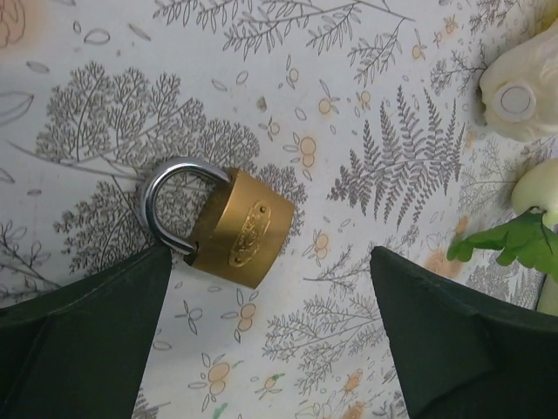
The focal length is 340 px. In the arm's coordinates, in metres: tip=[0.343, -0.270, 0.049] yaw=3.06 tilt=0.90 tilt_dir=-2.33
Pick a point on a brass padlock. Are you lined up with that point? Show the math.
Brass padlock: pixel (241, 229)
Going straight down, the gripper lands at: (254, 247)
Gap right in the picture ≈ -0.007 m
Gap up in the picture ≈ 0.010 m
Picture right, in the arm's axes = (cos(yaw), sin(yaw)) = (cos(3.06), sin(3.06)) = (-0.997, 0.082)
Picture up, in the arm's axes = (-sin(yaw), cos(yaw)) = (-0.082, -0.997)
Move = gap right × picture right + gap up × picture up = -0.007 × (-0.997, 0.082) + 0.010 × (-0.082, -0.997) = (0.006, -0.011) m
Target = tip + move = (0.343, -0.270) + (0.006, -0.011) = (0.349, -0.281) m
Length of the move = √(0.006² + (-0.011)²) = 0.013 m
Lined up (within 0.02 m)? 0.013 < 0.02, so yes
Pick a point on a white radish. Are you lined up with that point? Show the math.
White radish: pixel (535, 189)
Going straight down, the gripper lands at: (254, 247)
Gap right in the picture ≈ 0.321 m
Gap up in the picture ≈ 0.001 m
Picture right, in the arm's axes = (cos(yaw), sin(yaw)) = (cos(3.06), sin(3.06)) = (-0.997, 0.082)
Picture up, in the arm's axes = (-sin(yaw), cos(yaw)) = (-0.082, -0.997)
Move = gap right × picture right + gap up × picture up = 0.321 × (-0.997, 0.082) + 0.001 × (-0.082, -0.997) = (-0.320, 0.025) m
Target = tip + move = (0.343, -0.270) + (-0.320, 0.025) = (0.023, -0.245) m
Length of the move = √((-0.320)² + 0.025²) = 0.321 m
Lined up (within 0.02 m)? 0.321 ≥ 0.02, so no
